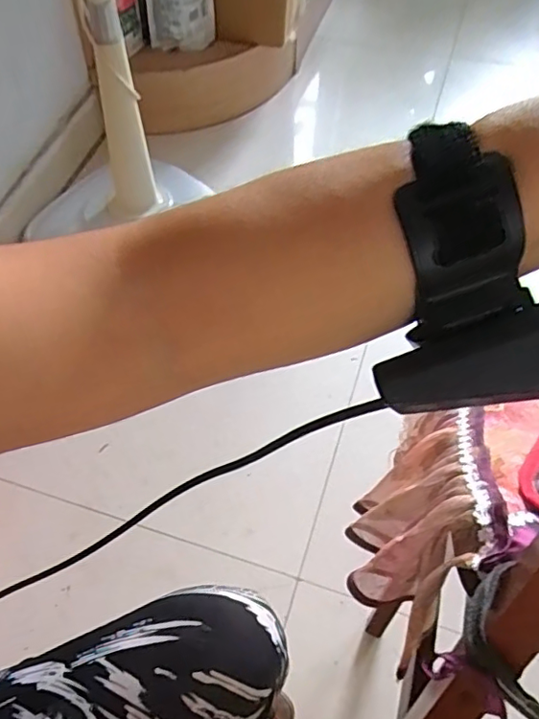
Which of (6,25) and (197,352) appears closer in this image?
(197,352)

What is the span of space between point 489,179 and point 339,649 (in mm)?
754

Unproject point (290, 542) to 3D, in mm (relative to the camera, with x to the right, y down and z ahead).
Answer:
(33, 299, 879)

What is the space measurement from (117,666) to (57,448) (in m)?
0.608

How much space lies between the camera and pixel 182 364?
22.4cm

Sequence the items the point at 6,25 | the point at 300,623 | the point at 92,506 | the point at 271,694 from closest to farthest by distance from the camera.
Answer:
the point at 271,694
the point at 300,623
the point at 92,506
the point at 6,25

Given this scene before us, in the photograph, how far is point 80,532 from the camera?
0.884 meters

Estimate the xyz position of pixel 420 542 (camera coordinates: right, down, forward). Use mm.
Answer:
(118, 146, 437)

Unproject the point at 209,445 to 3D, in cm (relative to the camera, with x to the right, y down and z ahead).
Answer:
(-10.6, 15.4, 96.0)

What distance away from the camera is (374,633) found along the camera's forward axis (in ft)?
2.544

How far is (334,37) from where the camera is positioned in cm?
178.1

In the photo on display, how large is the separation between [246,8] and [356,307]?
54.59 inches

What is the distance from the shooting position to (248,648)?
41.3 centimetres

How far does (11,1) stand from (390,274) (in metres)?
1.320

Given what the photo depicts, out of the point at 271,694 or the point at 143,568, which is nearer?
the point at 271,694

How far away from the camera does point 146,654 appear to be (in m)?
0.401

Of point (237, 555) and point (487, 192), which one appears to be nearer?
point (487, 192)

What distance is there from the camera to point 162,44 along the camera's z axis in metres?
1.398

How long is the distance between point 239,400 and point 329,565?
32.3 cm

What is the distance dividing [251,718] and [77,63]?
59.81 inches

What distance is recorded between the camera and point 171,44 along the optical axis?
1393mm

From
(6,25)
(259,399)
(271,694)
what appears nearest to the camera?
(271,694)

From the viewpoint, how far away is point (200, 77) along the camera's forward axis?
1400 millimetres
